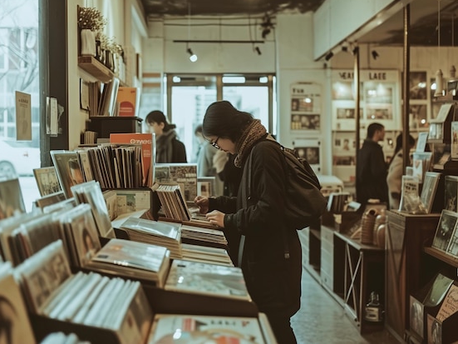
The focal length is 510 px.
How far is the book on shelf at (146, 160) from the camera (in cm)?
302.3
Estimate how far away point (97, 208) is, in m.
1.620
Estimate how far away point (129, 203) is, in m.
2.656
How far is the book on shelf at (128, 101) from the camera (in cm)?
434.4
